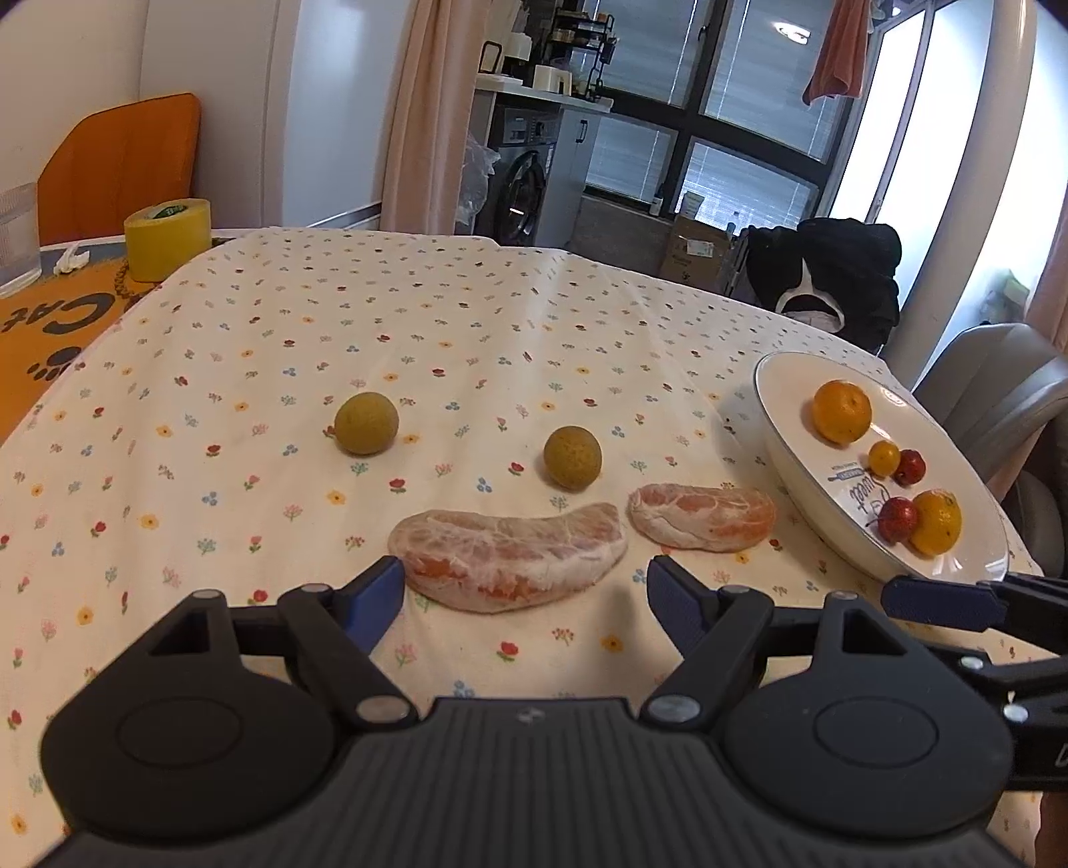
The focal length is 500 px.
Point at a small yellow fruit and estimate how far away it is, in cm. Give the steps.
Location: (365, 423)
Opposite edges: (366, 392), (366, 455)
Span in the image = 455 - 392 = 63 px
Physical span ≈ 2.6 cm
Depth = focal length · physical span / span in the image = 500 · 2.6 / 63 = 20.6 cm
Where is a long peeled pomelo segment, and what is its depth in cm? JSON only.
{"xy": [472, 561], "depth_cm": 15.4}
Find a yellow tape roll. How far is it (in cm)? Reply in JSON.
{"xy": [168, 233], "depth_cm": 28.5}
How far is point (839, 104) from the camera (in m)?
1.718
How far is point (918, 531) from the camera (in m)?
0.213
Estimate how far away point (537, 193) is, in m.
1.828
